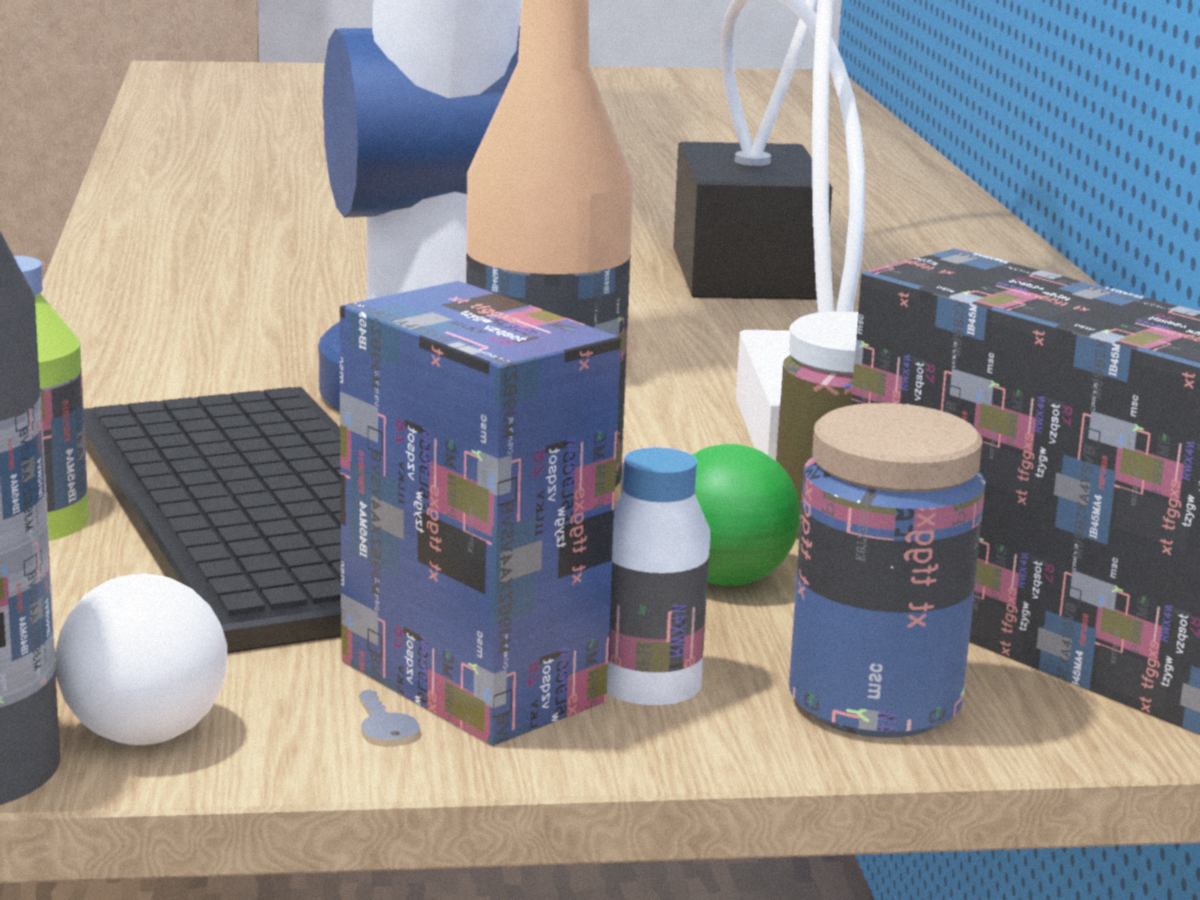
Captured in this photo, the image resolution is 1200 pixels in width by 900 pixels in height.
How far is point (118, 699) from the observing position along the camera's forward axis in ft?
2.761

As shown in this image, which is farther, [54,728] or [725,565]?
[725,565]

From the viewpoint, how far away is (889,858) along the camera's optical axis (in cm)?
215.6

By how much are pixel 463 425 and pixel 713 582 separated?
219mm

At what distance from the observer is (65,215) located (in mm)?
2632

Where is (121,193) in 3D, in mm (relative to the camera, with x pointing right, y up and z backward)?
(-371, 199, -1717)

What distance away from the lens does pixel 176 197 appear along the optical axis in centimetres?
171.1

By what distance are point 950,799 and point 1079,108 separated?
854mm

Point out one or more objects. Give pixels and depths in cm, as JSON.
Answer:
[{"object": "keyboard", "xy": [234, 504], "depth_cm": 107.3}, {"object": "key", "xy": [386, 723], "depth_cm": 89.4}]

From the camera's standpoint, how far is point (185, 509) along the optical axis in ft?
3.494

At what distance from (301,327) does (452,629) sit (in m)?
0.555

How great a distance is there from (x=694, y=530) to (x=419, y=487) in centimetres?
11.5

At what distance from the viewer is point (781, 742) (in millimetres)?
897

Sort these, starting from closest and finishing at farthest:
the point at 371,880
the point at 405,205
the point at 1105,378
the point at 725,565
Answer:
the point at 1105,378 → the point at 725,565 → the point at 405,205 → the point at 371,880

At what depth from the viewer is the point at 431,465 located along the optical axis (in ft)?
2.867

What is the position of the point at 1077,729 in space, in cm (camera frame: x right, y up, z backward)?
(19.8, -11.6, -91.7)

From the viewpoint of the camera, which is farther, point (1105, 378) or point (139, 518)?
point (139, 518)

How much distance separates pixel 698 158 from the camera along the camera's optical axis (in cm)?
153.5
